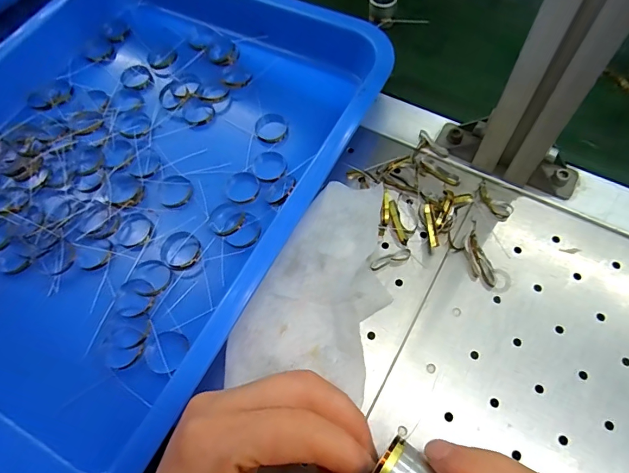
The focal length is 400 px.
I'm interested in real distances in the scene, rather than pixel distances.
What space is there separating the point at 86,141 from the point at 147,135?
4.6 centimetres

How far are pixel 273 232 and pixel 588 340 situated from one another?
0.669 feet

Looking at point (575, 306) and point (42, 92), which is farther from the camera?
point (42, 92)

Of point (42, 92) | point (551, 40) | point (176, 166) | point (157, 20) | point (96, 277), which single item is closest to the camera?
point (551, 40)

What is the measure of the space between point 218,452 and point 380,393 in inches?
4.63

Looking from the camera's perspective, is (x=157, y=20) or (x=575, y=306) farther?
(x=157, y=20)

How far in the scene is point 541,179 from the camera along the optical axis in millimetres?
275

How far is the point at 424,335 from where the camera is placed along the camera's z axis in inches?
9.58

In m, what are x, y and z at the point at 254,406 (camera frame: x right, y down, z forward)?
(-0.023, 0.067, 0.157)

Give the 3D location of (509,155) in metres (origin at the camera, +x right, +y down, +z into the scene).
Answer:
(0.133, -0.055, 0.267)

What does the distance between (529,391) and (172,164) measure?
0.287 m

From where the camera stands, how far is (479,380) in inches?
9.05

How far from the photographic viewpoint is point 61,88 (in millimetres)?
350

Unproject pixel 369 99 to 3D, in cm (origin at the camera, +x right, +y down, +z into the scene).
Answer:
(4.0, -9.6, 28.5)

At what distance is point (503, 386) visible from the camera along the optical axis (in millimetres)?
227

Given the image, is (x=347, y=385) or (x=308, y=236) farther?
(x=308, y=236)

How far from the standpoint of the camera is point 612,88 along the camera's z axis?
1.087 feet

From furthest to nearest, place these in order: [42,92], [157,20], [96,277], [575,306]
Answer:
[157,20] → [42,92] → [96,277] → [575,306]

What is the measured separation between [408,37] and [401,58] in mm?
29

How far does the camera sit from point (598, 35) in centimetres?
18.2

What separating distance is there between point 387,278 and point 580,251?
0.429 ft

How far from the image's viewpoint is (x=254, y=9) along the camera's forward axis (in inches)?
13.62

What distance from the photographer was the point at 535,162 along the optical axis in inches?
10.11
